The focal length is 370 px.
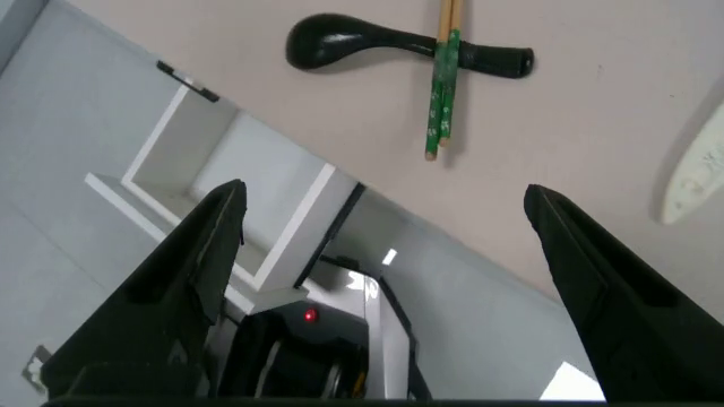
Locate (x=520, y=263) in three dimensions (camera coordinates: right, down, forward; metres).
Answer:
(0.102, 0.040, 0.235)

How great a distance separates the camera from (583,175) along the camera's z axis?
24.0 centimetres

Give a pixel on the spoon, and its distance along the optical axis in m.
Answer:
[373, 42], 0.254 m

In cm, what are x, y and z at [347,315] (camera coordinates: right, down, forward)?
(-2.8, 25.1, 81.3)

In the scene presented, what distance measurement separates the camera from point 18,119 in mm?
1420

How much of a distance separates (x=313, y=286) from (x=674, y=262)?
69.2 cm

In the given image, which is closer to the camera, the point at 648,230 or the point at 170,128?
the point at 648,230

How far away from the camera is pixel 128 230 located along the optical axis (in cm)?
125.2

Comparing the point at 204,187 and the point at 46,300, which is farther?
the point at 46,300

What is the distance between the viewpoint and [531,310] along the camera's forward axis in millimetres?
951

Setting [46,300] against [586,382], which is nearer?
[586,382]

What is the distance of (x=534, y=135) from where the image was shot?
0.250 meters

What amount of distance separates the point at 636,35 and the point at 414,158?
0.173 meters

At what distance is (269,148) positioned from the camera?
735 mm

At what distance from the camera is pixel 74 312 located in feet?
4.196

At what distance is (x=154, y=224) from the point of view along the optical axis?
1.893 feet

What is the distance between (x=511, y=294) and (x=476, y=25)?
84.6 centimetres

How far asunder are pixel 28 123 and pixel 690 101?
1.900 meters
